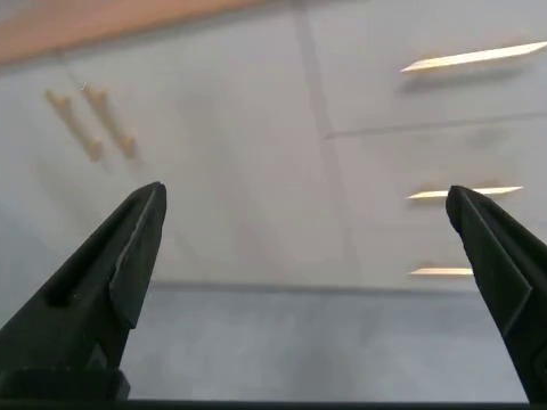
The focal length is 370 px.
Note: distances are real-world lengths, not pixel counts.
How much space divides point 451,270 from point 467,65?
0.437 meters

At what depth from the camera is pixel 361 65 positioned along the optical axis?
0.481 m

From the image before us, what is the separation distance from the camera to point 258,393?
865mm

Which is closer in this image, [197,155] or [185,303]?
[197,155]

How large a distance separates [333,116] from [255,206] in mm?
257

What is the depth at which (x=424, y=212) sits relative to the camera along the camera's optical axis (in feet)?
2.130

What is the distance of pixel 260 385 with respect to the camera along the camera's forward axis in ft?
2.874

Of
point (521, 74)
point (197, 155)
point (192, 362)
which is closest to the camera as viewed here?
point (521, 74)

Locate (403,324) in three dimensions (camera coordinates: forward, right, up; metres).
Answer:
(0.874, 0.311, -0.284)

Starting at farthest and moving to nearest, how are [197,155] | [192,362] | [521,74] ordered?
1. [192,362]
2. [197,155]
3. [521,74]

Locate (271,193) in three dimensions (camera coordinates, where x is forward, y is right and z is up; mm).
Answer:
(685, -3, 22)

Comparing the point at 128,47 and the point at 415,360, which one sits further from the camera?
the point at 415,360

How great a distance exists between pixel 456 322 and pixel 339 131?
0.576 meters

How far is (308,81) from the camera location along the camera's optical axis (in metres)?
0.510

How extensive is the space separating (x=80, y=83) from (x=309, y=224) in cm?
46.7

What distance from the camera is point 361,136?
22.00 inches

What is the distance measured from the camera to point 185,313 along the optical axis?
1088 millimetres

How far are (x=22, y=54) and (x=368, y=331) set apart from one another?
87.8 cm

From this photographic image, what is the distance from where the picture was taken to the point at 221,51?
506 mm

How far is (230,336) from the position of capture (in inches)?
39.04

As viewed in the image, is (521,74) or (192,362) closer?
(521,74)

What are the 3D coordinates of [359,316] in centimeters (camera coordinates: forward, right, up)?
(91.8, 21.4, -27.7)

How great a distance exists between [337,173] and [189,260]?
496mm
